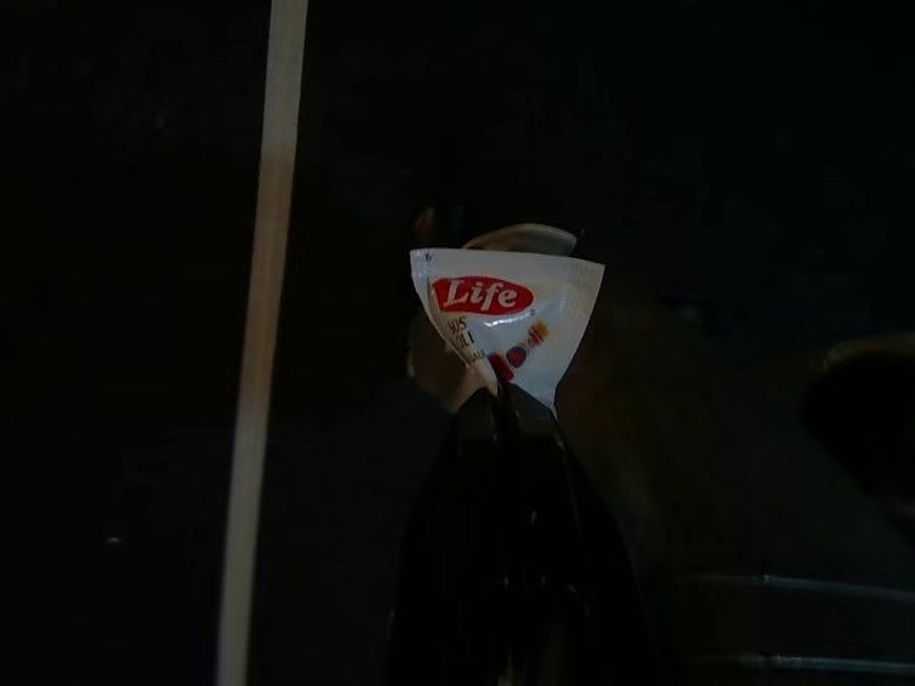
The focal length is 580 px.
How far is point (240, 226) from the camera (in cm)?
51.1
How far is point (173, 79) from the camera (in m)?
0.471
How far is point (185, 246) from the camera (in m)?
0.503
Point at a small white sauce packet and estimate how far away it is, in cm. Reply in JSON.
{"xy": [502, 319], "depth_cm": 11.7}
